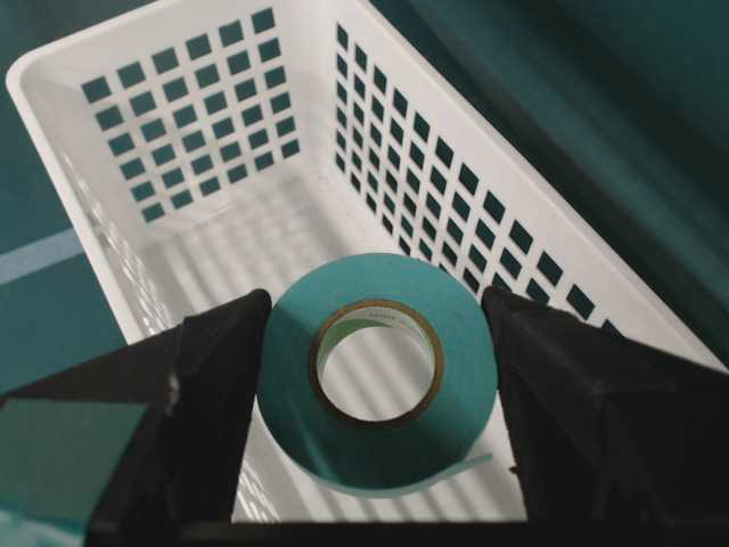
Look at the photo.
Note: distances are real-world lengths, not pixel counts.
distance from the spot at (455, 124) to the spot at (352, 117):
9.0 cm
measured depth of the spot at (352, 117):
34.6 cm
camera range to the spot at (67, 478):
7.8 cm
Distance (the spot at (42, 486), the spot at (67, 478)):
0.3 cm
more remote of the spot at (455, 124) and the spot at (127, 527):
The spot at (455, 124)
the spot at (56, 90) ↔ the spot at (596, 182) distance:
25.4 cm
